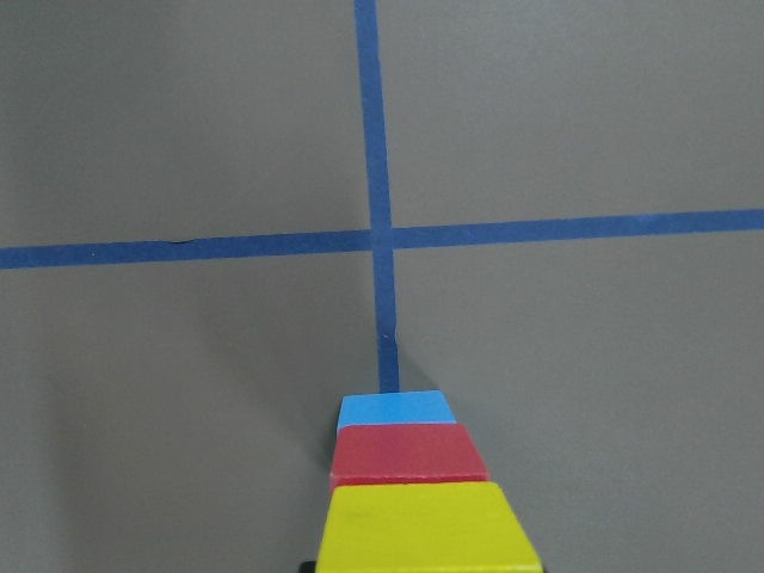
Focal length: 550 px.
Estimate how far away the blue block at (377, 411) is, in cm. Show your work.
Real size ≈ 4.8 cm
Edges: (339, 416), (448, 404)
Size in pixels = sqrt((448 - 339)^2 + (416 - 404)^2) = 110 px
Depth = focal length * real size / size in pixels = 550 * 4.8 / 110 = 24.0 cm
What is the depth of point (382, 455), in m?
0.193
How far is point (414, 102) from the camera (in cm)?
26.0
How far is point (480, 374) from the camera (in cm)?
27.1
